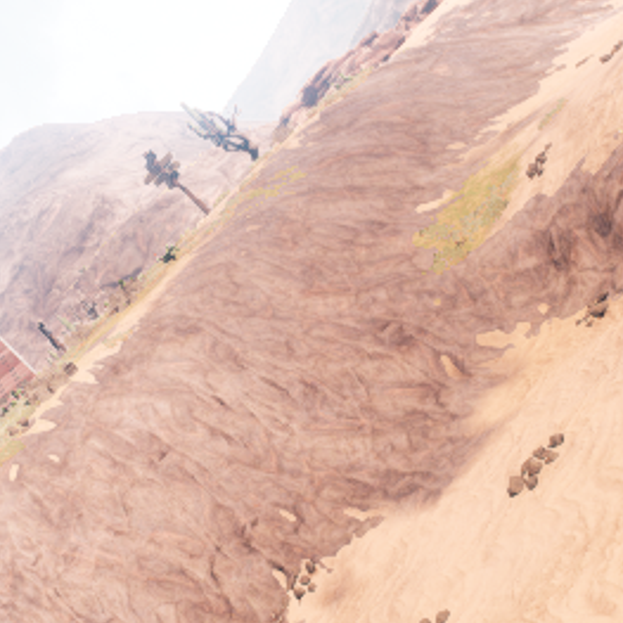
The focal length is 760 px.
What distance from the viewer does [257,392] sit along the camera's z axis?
13.3m

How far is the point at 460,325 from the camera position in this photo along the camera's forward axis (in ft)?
42.7

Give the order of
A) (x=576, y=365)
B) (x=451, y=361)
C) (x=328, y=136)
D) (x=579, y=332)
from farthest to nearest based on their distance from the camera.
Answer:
(x=328, y=136), (x=451, y=361), (x=579, y=332), (x=576, y=365)

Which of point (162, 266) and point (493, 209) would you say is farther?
point (162, 266)

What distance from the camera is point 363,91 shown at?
22.3 meters

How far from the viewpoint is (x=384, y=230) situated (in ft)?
52.6

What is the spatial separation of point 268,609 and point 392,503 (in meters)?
2.24

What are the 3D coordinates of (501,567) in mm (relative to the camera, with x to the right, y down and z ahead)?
(1642, 2303, 7072)

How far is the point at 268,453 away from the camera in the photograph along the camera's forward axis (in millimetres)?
12374

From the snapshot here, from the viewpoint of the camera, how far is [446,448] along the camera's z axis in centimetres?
1106

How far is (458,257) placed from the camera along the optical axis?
1373 centimetres

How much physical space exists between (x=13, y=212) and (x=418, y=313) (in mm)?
59260

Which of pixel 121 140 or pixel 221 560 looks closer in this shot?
pixel 221 560

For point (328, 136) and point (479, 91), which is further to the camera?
point (328, 136)

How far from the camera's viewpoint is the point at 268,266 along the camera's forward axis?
52.4 ft

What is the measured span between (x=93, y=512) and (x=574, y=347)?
7672mm

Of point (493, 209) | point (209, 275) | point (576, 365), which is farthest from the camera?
point (209, 275)

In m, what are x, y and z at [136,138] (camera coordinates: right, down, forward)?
(-16.60, -16.05, 69.16)

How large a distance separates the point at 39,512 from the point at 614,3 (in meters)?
23.7

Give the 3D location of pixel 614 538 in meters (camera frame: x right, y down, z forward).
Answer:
(2.19, 1.69, 5.97)

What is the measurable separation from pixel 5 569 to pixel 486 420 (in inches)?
302

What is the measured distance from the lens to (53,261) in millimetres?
58413

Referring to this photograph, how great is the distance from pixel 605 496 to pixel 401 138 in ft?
44.0
